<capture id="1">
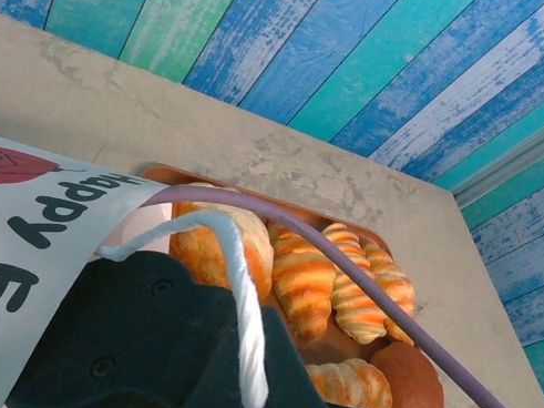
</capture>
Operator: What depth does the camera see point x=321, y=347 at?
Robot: around 48.2 centimetres
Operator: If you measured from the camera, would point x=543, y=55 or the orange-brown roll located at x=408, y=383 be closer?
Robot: the orange-brown roll located at x=408, y=383
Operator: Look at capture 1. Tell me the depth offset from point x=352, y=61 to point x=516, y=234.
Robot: around 21.7 centimetres
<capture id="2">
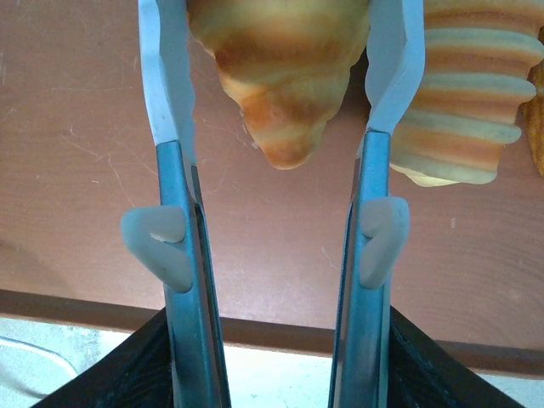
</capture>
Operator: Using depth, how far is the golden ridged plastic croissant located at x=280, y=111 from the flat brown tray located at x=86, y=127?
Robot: around 11.3 centimetres
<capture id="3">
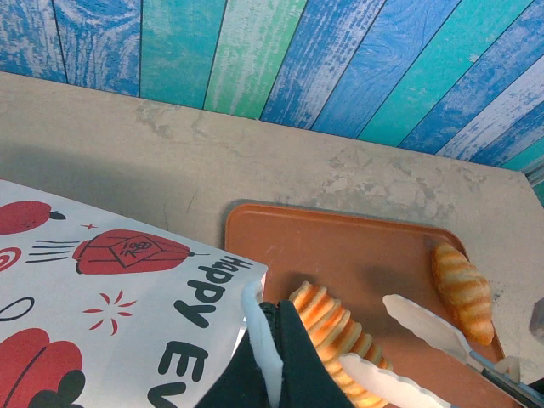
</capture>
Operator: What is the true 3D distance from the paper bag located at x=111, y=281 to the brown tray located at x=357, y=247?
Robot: around 35.8 centimetres
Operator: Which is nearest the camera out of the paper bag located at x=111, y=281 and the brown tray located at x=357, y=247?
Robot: the paper bag
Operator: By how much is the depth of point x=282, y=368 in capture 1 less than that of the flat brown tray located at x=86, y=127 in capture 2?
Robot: 11.1 centimetres
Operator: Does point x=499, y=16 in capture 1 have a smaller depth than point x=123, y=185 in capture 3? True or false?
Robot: false
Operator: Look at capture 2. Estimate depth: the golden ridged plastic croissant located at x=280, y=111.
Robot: around 13.5 centimetres
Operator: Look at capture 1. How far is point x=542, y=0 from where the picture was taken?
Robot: around 59.4 centimetres
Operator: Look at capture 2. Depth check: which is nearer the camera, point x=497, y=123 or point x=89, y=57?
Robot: point x=497, y=123
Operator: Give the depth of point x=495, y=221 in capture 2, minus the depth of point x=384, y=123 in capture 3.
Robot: -41.9 centimetres
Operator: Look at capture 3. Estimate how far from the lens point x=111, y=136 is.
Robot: around 42.3 centimetres
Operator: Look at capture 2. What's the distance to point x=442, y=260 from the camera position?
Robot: around 18.0 centimetres
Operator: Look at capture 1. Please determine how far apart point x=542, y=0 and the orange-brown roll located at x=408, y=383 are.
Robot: around 53.7 centimetres
